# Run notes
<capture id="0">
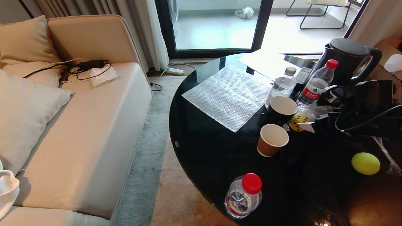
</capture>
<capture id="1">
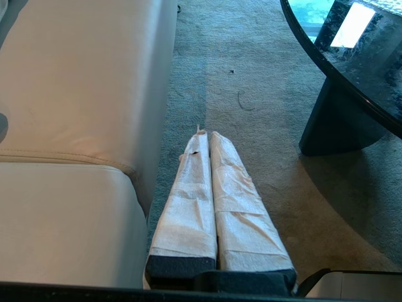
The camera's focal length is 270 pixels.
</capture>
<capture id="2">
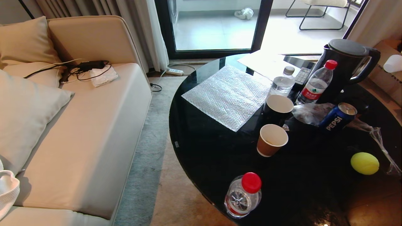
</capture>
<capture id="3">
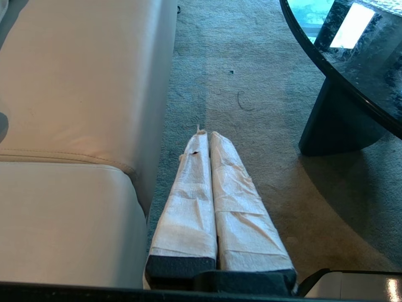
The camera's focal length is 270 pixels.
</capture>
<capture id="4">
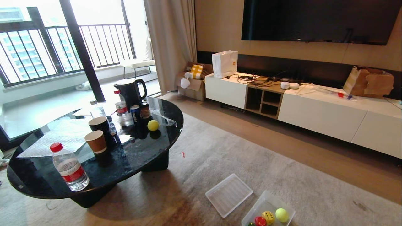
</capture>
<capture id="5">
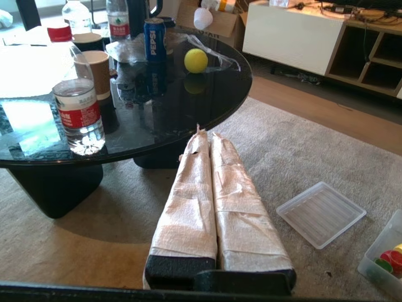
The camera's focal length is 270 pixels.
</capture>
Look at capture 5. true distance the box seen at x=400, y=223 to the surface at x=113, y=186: 39.3 inches
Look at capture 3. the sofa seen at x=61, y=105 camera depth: 14.6 inches
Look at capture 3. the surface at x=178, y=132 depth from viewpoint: 35.3 inches
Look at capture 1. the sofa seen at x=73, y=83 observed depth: 15.3 inches
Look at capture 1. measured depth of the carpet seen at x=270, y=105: 38.4 inches
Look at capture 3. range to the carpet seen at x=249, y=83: 40.5 inches
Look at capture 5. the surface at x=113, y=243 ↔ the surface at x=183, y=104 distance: 19.5 inches
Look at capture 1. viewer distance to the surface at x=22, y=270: 10.0 inches
